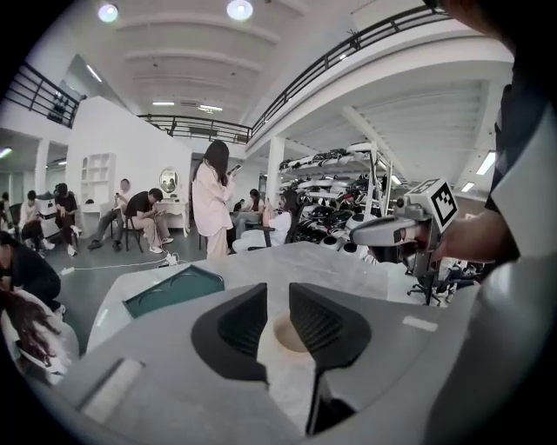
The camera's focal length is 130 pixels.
<question>What's the length of the vector from the point at <340, 136> to the point at <235, 267> (m)?</question>
<answer>About 3.47m, straight-line.</answer>
<question>So is the point at <291, 260> further from the camera than 0.5m, would you say?</question>
<answer>yes</answer>
<question>For the point at <296, 154> and the point at <296, 239>, which is farther from the camera?</question>
<answer>The point at <296, 154> is deeper.</answer>
